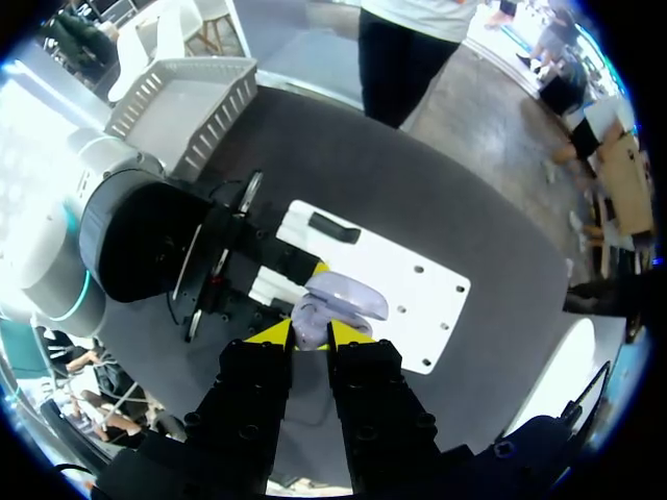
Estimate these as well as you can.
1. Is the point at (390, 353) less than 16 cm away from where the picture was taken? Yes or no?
Yes.
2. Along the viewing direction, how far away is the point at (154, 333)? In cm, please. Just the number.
28.7
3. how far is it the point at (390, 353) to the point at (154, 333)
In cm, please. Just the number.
40.2
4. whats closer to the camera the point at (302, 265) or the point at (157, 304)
point at (302, 265)
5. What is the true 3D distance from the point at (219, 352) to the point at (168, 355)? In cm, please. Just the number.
11.7
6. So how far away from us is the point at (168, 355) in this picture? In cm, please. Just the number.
28.3
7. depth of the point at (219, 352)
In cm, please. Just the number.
28.3
